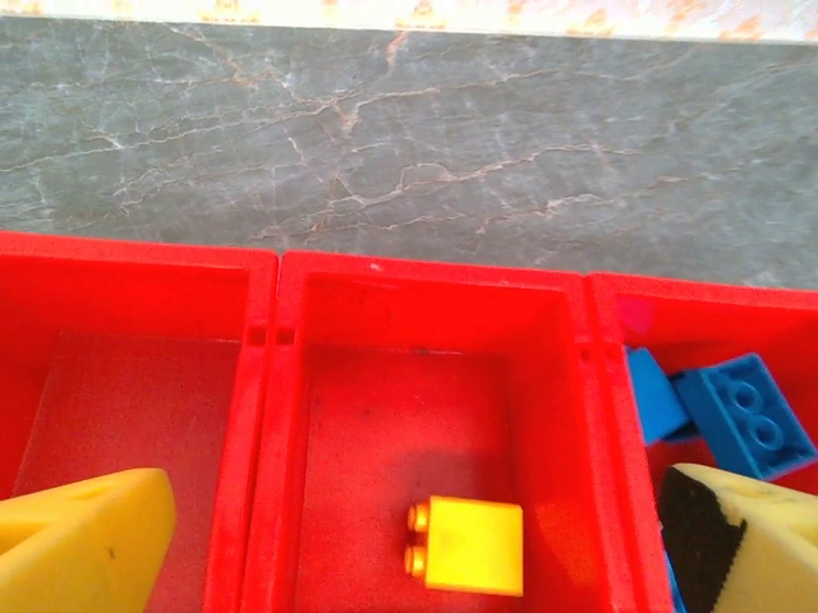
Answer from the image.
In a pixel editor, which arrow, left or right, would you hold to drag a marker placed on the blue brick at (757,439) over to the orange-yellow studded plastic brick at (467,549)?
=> left
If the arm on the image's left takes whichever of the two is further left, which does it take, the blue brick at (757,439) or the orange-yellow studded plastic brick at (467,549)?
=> the orange-yellow studded plastic brick
